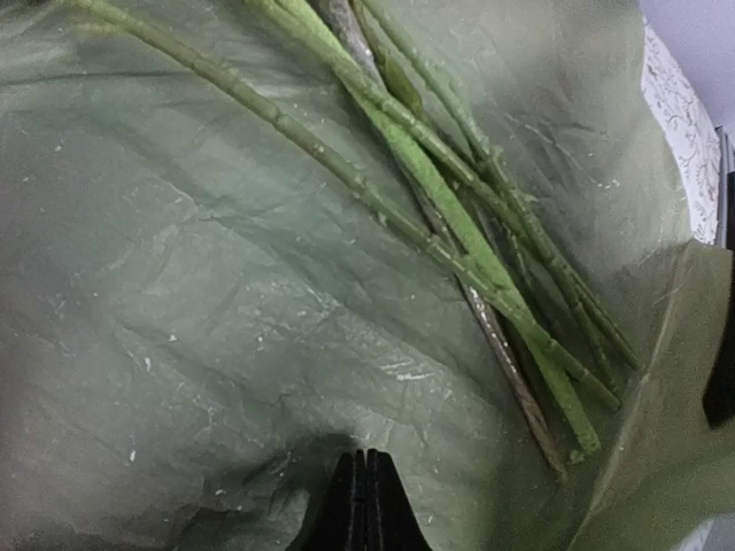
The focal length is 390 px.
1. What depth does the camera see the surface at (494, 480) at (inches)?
4.4 inches
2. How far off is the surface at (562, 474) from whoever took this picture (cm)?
12.5 centimetres
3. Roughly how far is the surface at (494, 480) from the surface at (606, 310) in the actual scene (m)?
0.093 metres
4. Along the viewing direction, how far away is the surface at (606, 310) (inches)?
6.0 inches
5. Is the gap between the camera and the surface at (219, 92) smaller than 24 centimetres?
Yes
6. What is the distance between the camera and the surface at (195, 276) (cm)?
8.7 centimetres
